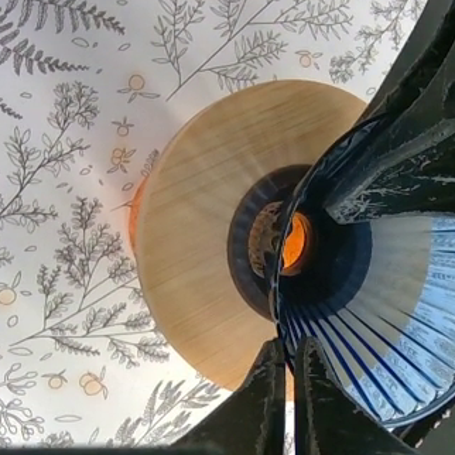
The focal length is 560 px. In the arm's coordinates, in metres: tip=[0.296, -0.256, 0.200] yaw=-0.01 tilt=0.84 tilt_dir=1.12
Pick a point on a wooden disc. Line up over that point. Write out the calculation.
Wooden disc: at (266, 129)
Spot straight below the gripper: (227, 319)
Gap right in the image ≈ 0.014 m
Gap up in the image ≈ 0.066 m
Image right, in the arm's axes = (cos(yaw), sin(yaw)) = (cos(-0.01), sin(-0.01)) = (1.000, -0.010)
Image up, in the arm's axes = (-sin(yaw), cos(yaw)) = (0.010, 1.000)
Move = gap right × image right + gap up × image up = 0.014 × (1.000, -0.010) + 0.066 × (0.010, 1.000) = (0.015, 0.066) m
Target = tip + move = (0.296, -0.256) + (0.015, 0.066) = (0.311, -0.190) m
Distance to move = √(0.015² + 0.066²) = 0.068 m
Already lined up (within 0.02 m)? 0.068 ≥ 0.02, so no
